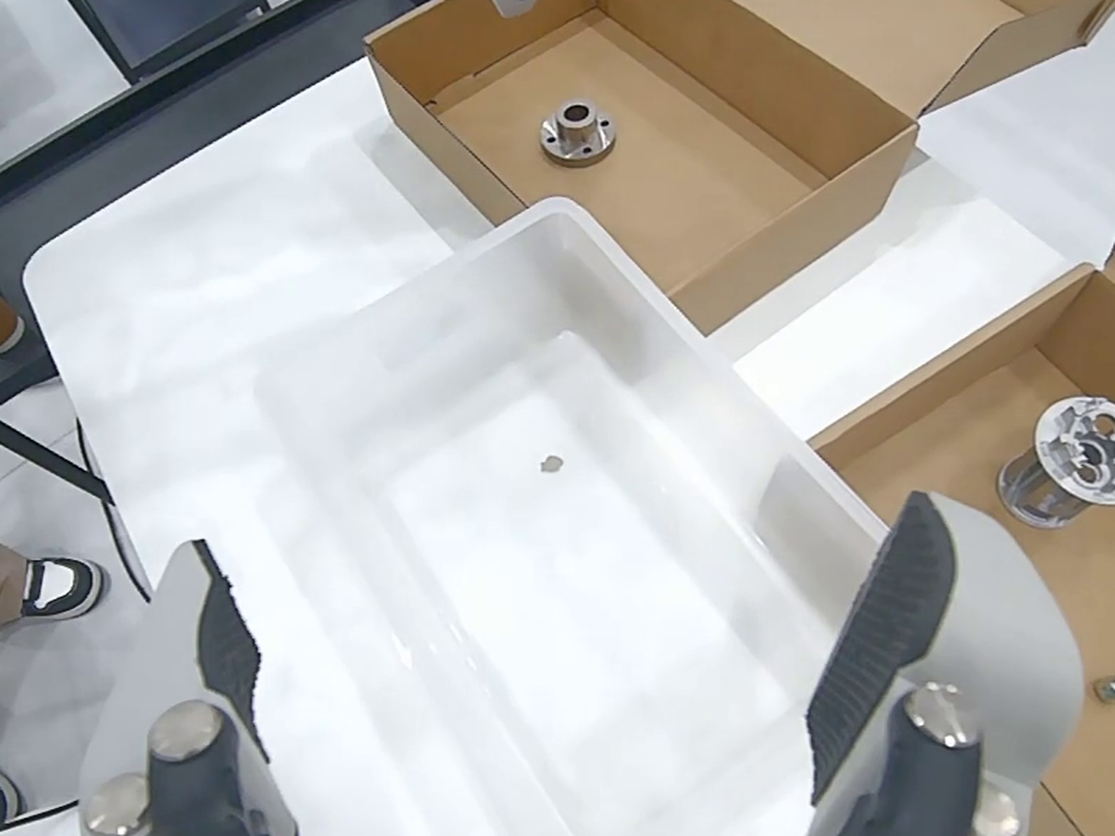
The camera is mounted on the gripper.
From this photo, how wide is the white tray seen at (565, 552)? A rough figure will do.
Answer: My estimate is 13 inches.
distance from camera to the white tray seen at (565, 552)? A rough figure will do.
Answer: I'd say 15 inches.
